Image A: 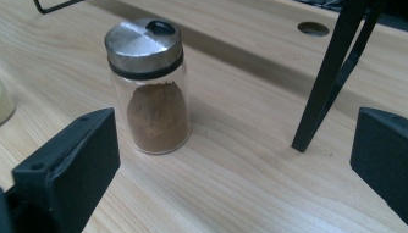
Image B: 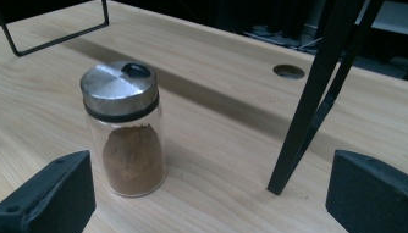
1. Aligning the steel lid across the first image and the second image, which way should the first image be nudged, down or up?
down
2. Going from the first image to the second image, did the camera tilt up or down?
up
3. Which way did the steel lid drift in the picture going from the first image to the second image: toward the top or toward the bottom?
toward the bottom
